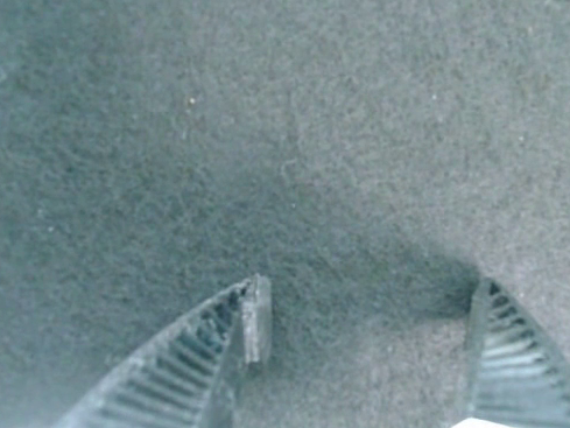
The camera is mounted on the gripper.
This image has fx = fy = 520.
Work out how far the spot at (247, 61) is from the camera's viewpoint. Answer in a sentence. Answer: The spot at (247, 61) is at a depth of 0.141 meters.
For this image, determine the depth of the spot at (492, 40). Answer in a sentence. Answer: The distance between the lens and the spot at (492, 40) is 0.134 meters.
At what distance from the camera does the spot at (1, 165) appear? Answer in a sentence. Answer: From the lens, the spot at (1, 165) is about 0.149 meters away.
The spot at (325, 285) to the spot at (492, 40), how far? Answer in a sentence. Answer: The distance separating the spot at (325, 285) and the spot at (492, 40) is roughly 0.078 meters.
What distance is the spot at (322, 328) from the camera at? Answer in a sentence. Answer: Relative to the camera, the spot at (322, 328) sits at a depth of 0.145 meters.
Looking at this photo, what's the depth of the spot at (325, 285)? Answer in a sentence. Answer: The camera is separated from the spot at (325, 285) by 0.144 meters.
Tell me the distance from the camera to the spot at (241, 76). Answer in a sentence. Answer: The distance between the lens and the spot at (241, 76) is 0.141 meters.
